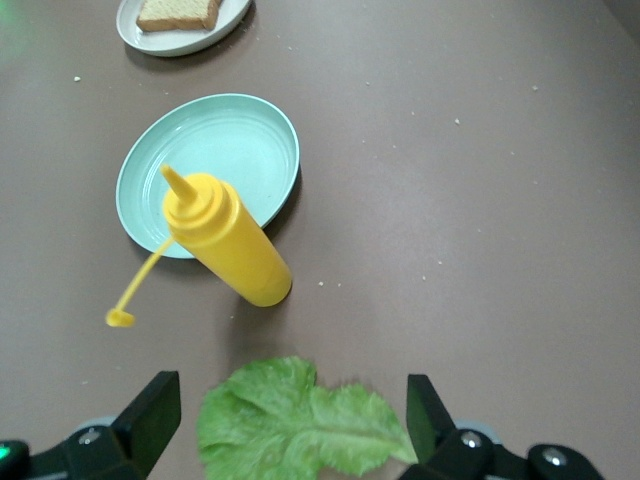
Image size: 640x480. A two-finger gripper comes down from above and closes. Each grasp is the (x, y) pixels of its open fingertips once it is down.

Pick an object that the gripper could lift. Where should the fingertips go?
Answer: [[142, 205], [245, 200]]

